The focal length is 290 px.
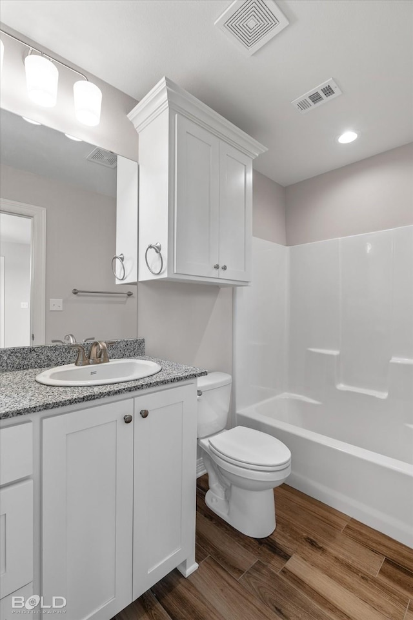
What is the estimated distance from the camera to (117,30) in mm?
1332

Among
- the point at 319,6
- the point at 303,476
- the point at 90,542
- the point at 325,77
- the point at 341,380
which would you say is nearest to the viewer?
the point at 90,542

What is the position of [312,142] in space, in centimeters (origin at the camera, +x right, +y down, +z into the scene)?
(80, -126, 221)

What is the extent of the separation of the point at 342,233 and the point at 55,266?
226 cm

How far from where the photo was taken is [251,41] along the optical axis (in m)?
1.37

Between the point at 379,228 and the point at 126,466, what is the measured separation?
242cm

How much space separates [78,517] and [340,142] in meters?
2.72

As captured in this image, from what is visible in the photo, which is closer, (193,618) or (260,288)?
(193,618)

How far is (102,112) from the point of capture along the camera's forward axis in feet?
5.28

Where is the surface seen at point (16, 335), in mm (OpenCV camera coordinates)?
(-861, 117, 1328)

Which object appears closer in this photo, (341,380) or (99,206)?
(99,206)

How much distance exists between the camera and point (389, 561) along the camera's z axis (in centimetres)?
146

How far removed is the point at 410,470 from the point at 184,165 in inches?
80.1

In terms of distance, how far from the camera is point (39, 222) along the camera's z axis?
1.38 meters

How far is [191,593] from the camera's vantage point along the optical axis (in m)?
1.27

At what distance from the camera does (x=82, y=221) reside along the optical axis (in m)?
1.51

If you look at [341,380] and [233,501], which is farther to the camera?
[341,380]

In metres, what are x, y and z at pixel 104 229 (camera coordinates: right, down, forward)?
(-0.55, -0.43, 1.58)

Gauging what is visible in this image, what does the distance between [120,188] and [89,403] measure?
3.92 ft

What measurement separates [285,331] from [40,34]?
2.61 m

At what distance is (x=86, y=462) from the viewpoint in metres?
1.00

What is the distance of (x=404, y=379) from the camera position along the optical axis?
214 cm

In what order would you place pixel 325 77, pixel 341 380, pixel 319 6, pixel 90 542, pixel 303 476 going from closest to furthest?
pixel 90 542, pixel 319 6, pixel 325 77, pixel 303 476, pixel 341 380
